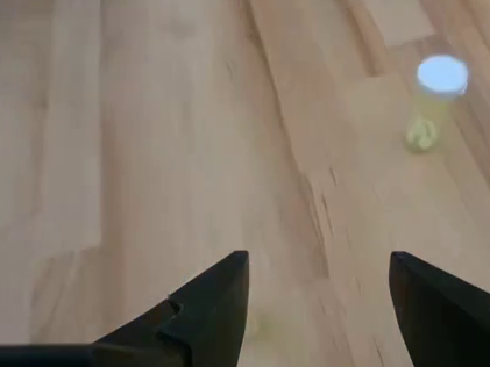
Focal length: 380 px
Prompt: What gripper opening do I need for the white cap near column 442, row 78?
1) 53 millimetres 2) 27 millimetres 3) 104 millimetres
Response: 2

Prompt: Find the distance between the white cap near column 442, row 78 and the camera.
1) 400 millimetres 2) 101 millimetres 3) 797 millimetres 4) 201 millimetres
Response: 4

